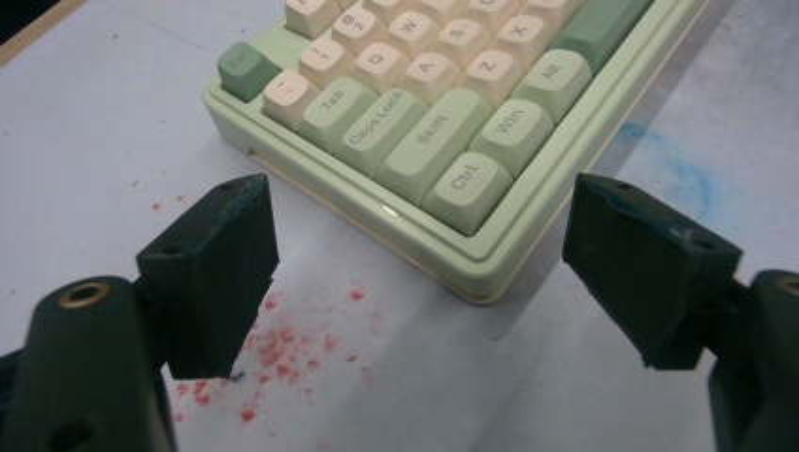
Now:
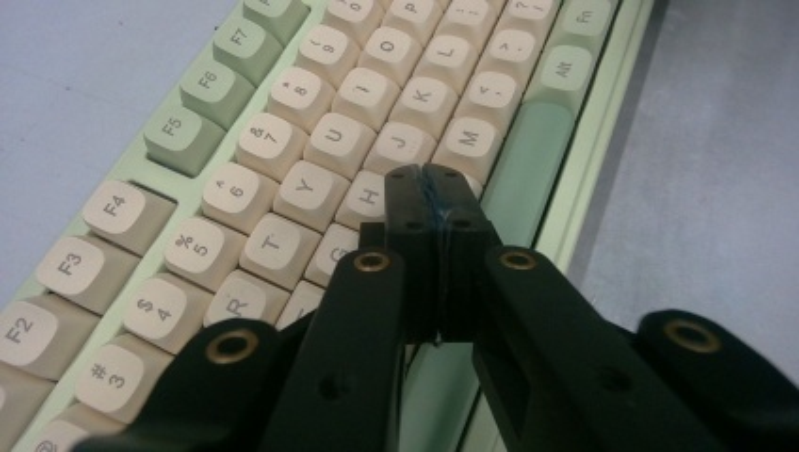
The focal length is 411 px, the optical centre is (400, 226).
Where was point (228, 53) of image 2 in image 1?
out of view
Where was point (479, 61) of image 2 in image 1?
out of view
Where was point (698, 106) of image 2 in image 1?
out of view
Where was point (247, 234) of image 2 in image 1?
out of view
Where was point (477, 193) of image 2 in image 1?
out of view
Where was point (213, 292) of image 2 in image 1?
out of view
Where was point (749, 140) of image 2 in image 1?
out of view
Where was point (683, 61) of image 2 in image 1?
out of view
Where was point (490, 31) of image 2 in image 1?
out of view
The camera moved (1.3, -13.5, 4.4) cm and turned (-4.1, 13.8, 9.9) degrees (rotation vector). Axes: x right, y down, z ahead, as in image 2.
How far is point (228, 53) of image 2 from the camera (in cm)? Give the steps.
Match in image 1: out of view, so can't triangulate
Estimated depth ~ 13.2 cm
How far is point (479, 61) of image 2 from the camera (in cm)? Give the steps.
Match in image 1: out of view, so can't triangulate
Estimated depth ~ 13.5 cm
